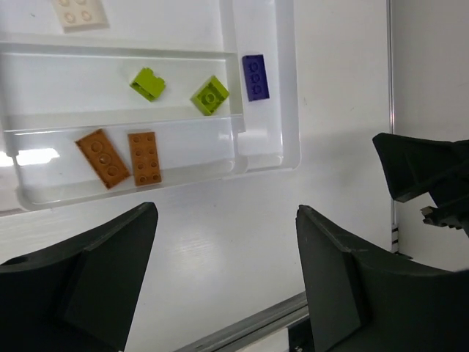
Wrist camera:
Is the tray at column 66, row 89 to the gripper's left or to its right? -> Left
Should the end effector go left or right so it's aligned with the lime green brick at column 212, row 93? -> Left
Quick check: fingertips to the tray, along the approach axis, how far? Round it. Spell it out. -> Nineteen centimetres
